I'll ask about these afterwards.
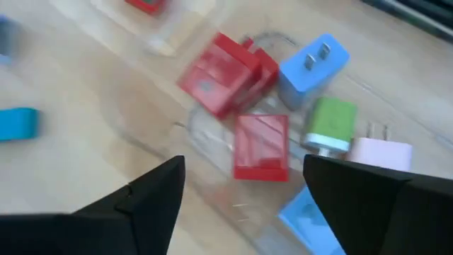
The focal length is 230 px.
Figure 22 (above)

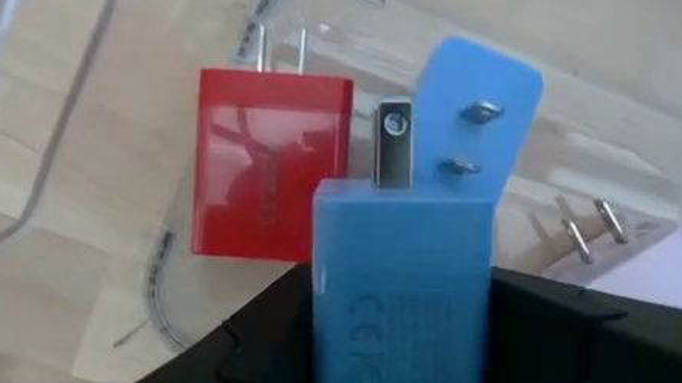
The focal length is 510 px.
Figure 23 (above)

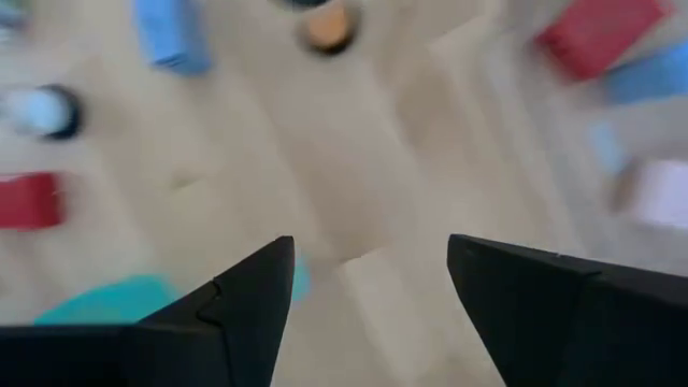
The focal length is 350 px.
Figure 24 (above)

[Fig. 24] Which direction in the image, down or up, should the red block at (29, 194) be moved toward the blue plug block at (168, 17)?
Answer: up
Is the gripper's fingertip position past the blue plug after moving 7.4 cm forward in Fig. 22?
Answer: no
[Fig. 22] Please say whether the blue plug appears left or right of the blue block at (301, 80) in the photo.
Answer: left
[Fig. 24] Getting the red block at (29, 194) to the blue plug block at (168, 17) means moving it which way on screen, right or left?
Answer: right
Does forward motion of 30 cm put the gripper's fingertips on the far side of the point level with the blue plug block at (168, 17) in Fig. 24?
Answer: yes
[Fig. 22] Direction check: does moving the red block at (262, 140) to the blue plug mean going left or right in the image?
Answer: left
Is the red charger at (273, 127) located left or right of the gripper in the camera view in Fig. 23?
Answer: left
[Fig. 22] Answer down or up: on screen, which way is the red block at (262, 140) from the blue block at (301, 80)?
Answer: down
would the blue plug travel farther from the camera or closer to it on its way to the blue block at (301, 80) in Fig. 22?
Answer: closer
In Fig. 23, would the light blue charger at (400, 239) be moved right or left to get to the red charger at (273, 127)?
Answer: left
